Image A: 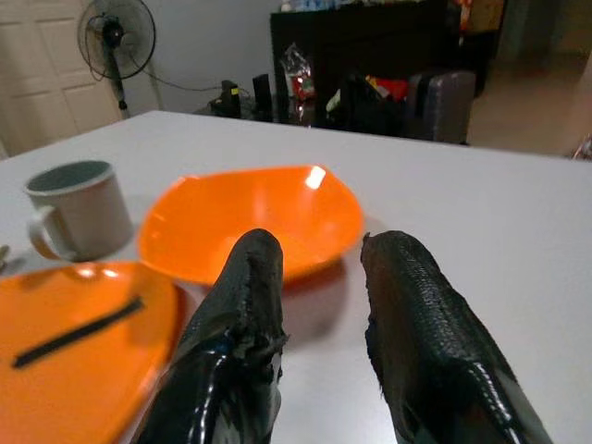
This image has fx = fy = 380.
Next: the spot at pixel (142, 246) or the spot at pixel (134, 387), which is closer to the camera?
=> The spot at pixel (134, 387)
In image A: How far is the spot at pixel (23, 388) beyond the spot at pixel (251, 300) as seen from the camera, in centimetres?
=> Around 18.5 centimetres
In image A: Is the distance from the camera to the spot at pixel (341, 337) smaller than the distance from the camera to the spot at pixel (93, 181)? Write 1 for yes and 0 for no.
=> 1
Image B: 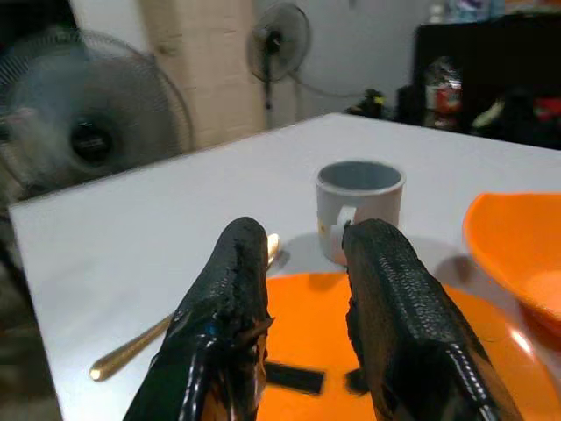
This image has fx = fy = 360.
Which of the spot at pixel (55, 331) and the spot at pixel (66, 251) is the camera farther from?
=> The spot at pixel (66, 251)
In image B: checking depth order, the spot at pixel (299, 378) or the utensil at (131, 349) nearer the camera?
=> The spot at pixel (299, 378)
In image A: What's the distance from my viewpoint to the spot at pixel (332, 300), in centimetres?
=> Around 30.7 centimetres
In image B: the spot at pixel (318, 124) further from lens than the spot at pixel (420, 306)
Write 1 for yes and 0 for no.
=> 1
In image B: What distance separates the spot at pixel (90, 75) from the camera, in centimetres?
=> Around 80.5 centimetres
